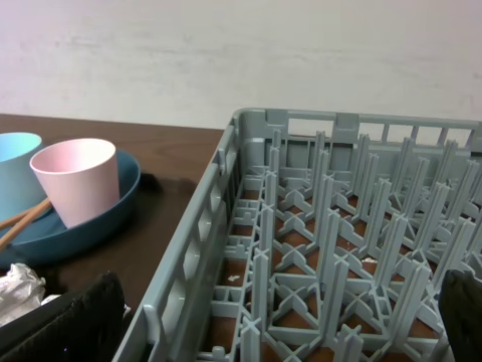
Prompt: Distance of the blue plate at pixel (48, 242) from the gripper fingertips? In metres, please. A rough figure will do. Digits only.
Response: 0.27

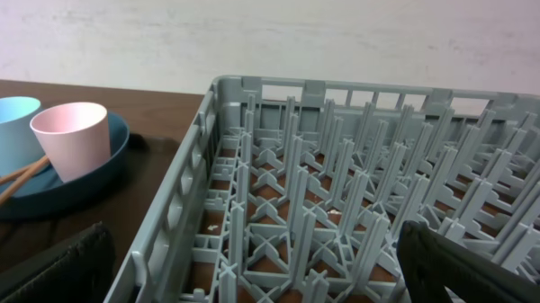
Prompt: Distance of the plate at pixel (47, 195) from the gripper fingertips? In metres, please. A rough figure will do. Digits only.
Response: 0.27

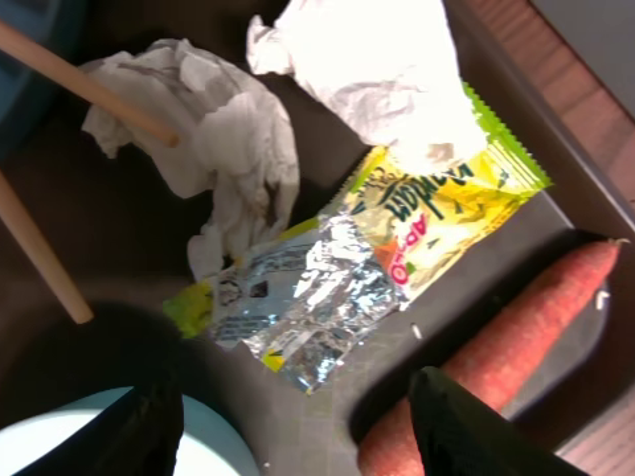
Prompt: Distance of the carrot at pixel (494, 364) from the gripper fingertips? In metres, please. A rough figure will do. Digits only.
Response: 0.09

